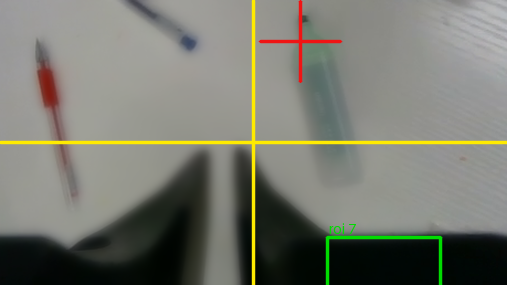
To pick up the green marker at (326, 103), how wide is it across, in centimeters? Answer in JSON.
{"value_cm": 2.5}
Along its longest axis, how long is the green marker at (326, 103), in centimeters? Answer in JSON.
{"value_cm": 10.4}
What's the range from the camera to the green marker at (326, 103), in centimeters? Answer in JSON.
{"value_cm": 25.1}
